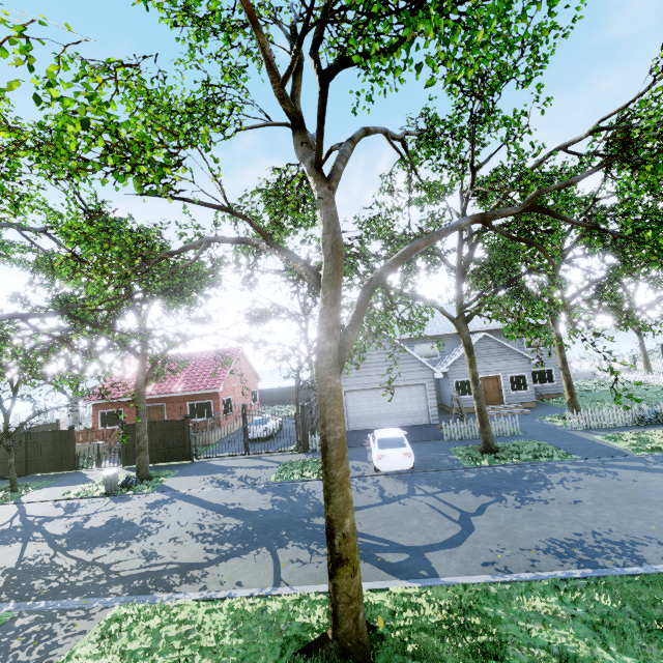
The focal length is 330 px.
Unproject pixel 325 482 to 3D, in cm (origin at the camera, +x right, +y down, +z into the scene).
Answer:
(-10, 256, 564)

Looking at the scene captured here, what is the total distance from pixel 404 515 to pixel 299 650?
5432 millimetres

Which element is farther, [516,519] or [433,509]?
[433,509]

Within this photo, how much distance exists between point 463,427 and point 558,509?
10.3m

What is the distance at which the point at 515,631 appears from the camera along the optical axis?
5.61 meters

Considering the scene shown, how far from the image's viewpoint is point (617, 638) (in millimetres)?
5270

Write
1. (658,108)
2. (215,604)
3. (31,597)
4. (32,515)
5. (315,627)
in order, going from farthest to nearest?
1. (32,515)
2. (658,108)
3. (31,597)
4. (215,604)
5. (315,627)

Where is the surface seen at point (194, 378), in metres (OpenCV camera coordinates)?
(-10.61, 3.64, 25.62)

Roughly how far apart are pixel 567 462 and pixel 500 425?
4486mm

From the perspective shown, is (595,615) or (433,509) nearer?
(595,615)

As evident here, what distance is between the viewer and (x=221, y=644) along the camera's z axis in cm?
594

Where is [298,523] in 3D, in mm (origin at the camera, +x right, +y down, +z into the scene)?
(-1023, 6023, 10391)

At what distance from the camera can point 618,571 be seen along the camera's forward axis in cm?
684

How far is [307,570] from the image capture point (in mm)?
7988

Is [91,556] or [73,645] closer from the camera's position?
[73,645]

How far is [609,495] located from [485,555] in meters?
5.43

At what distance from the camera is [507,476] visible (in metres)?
12.6

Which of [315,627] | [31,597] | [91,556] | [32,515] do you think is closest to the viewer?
[315,627]

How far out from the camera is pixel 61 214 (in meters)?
10.1

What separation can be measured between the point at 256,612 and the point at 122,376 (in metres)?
26.1

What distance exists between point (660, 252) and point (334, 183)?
6.89 meters

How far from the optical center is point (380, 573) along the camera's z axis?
761cm

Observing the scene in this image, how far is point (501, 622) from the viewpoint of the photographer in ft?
19.2
